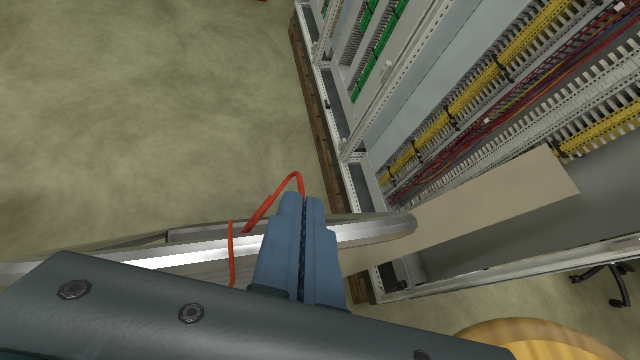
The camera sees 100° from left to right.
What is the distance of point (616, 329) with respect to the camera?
1890mm

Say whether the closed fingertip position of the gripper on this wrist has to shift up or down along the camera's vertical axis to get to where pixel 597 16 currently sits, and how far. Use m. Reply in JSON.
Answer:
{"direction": "up", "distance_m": 0.371}

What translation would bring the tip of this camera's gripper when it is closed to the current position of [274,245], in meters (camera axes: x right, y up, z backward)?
(-0.005, -0.008, 0.052)

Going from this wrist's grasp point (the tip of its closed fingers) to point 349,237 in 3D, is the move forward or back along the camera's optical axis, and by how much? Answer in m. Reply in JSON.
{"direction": "forward", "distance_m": 0.106}

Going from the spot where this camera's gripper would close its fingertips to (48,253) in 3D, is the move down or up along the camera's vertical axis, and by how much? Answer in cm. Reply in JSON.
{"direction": "down", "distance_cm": 5.7}

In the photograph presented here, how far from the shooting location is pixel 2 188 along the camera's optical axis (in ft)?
4.256

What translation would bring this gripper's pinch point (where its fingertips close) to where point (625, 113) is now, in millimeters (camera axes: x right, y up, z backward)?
(627, 150, -393)

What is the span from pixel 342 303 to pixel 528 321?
0.560m

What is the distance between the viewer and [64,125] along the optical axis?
4.988ft

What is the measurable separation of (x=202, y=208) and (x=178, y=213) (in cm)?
12.1

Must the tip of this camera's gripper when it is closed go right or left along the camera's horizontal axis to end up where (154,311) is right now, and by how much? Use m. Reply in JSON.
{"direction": "left", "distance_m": 0.019}

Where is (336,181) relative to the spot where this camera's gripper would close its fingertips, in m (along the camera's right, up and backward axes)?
(0.113, 0.007, -1.515)

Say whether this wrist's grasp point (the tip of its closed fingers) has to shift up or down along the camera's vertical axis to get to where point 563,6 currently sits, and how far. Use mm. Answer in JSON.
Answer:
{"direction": "up", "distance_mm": 424}

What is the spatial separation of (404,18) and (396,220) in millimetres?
1152

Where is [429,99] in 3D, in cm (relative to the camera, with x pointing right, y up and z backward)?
(41.8, 30.7, -103.2)

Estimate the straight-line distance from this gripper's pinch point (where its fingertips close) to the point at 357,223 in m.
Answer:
0.128

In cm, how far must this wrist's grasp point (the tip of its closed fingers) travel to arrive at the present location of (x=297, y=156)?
171.5

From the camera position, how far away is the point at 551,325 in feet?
1.559

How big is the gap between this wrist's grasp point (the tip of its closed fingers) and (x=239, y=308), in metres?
0.096

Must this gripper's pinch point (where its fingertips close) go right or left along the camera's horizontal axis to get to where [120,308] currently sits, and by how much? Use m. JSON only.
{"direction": "left", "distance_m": 0.025}
